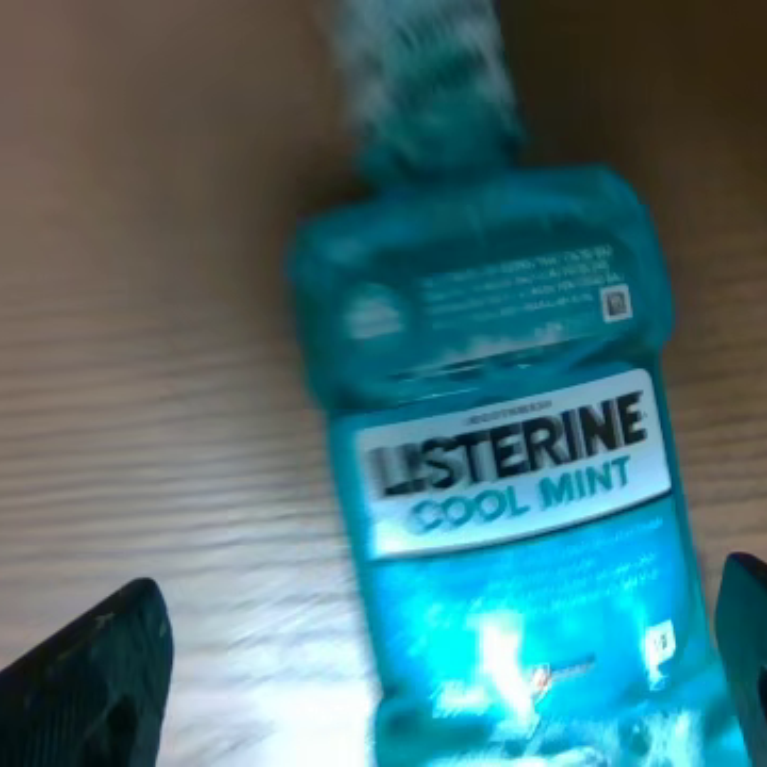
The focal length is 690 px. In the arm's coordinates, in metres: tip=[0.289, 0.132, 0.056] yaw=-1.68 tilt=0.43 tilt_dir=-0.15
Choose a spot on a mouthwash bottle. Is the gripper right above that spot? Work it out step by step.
Mouthwash bottle: pixel (484, 427)
Going straight down, the gripper lands at: (422, 567)
Offset right in the picture ≈ 0.011 m
Offset up in the picture ≈ 0.026 m
Picture right, in the arm's axes = (cos(yaw), sin(yaw)) = (cos(-1.68), sin(-1.68)) = (-0.109, -0.994)
Picture up, in the arm's axes = (-sin(yaw), cos(yaw)) = (0.994, -0.109)
Move = offset right × picture right + offset up × picture up = 0.011 × (-0.109, -0.994) + 0.026 × (0.994, -0.109) = (0.025, -0.014) m
Goal = tip + move = (0.289, 0.132) + (0.025, -0.014) = (0.314, 0.118) m
Length of the move = √(0.025² + (-0.014)²) = 0.029 m
Lined up (within 0.02 m)? 0.029 ≥ 0.02, so no
